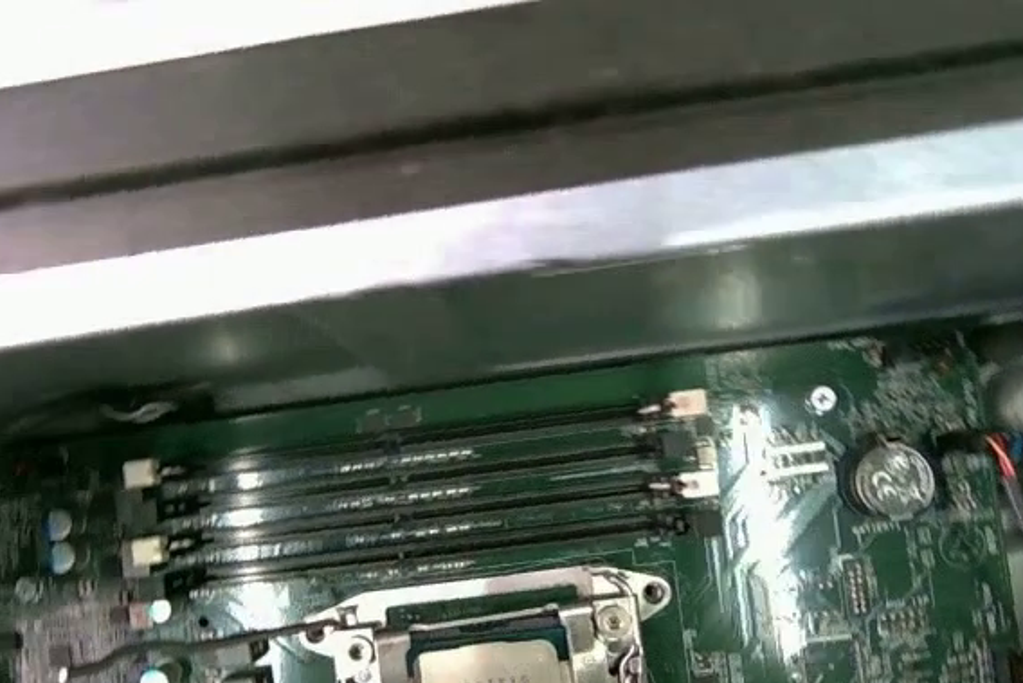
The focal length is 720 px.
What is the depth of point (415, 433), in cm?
19.8
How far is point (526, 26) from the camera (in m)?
0.049
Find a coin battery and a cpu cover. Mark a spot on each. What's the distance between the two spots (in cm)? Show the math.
Coin battery: pixel (883, 471), depth: about 18.8 cm
Cpu cover: pixel (620, 671), depth: about 19.0 cm
Gap in the image plane: about 8.8 cm
Depth gap = 19.0 - 18.8 = 0.2 cm
Total distance = sqrt(gap in the image plane^2 + depth gap^2) = sqrt(8.8^2 + 0.2^2) = 8.8 cm
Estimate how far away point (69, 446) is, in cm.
20.5
